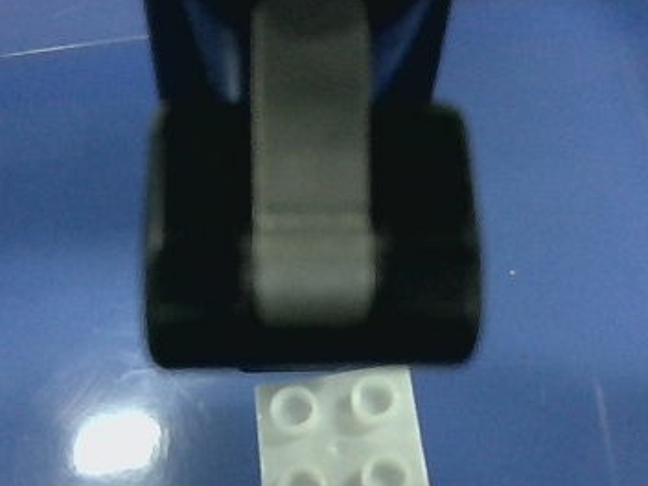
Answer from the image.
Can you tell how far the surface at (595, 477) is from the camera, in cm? 17.7 centimetres
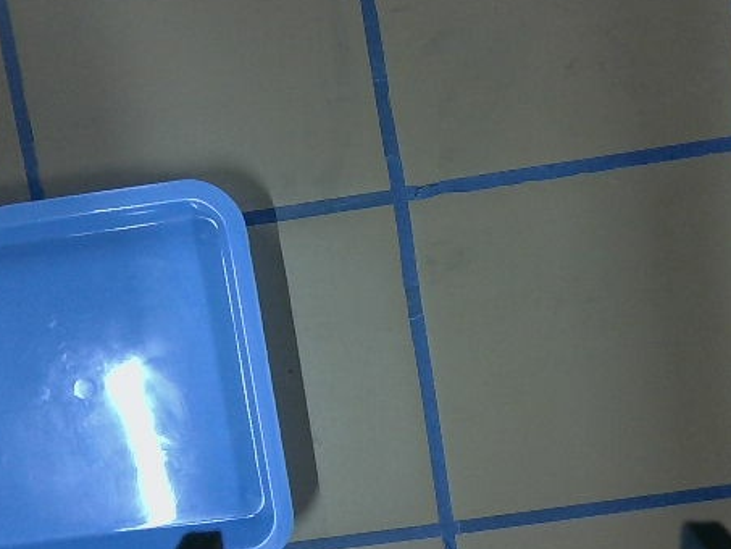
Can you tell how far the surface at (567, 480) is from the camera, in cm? 52.7 centimetres
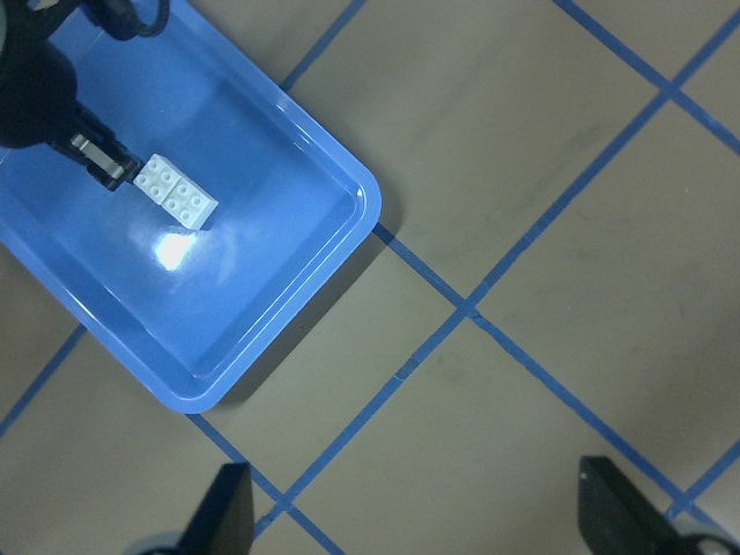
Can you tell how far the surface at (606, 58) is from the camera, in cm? 43.0 centimetres
